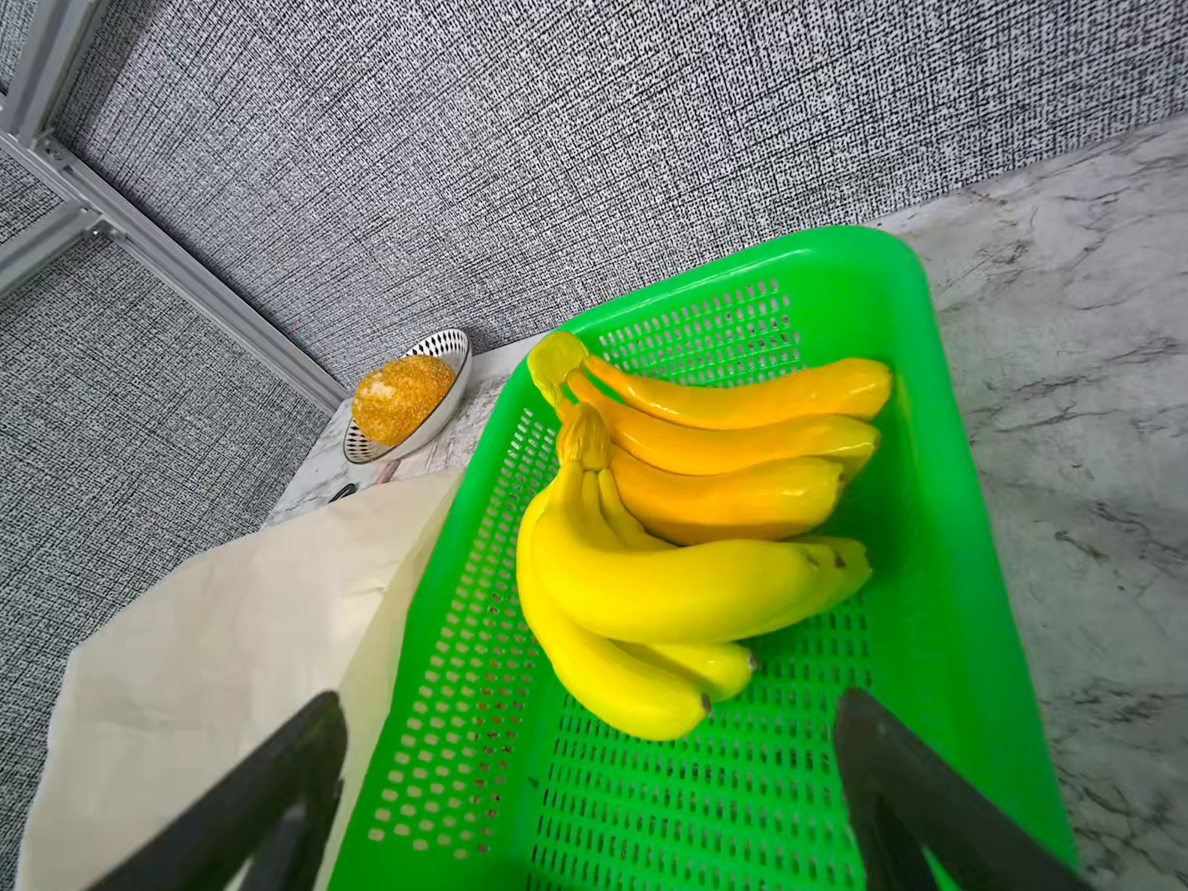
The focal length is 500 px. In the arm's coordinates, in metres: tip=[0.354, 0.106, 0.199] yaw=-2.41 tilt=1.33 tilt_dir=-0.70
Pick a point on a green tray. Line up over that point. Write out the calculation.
Green tray: pixel (981, 545)
Spot straight below the gripper: (830, 887)
Gap right in the image: about 0.090 m
Gap up in the image: about 0.062 m
Image right, in the arm's axes = (cos(yaw), sin(yaw)) = (cos(-2.41), sin(-2.41)) = (-0.744, -0.668)
Image up, in the arm's axes = (-sin(yaw), cos(yaw)) = (0.668, -0.744)
Move = gap right * image right + gap up * image up = 0.090 * (-0.744, -0.668) + 0.062 * (0.668, -0.744) = (-0.026, -0.106) m
Goal = tip + move = (0.354, 0.106) + (-0.026, -0.106) = (0.328, 0.000) m
Distance to move = sqrt((-0.026)^2 + (-0.106)^2) = 0.109 m
Lined up already (within 0.02 m)? 0.109 >= 0.02, so no
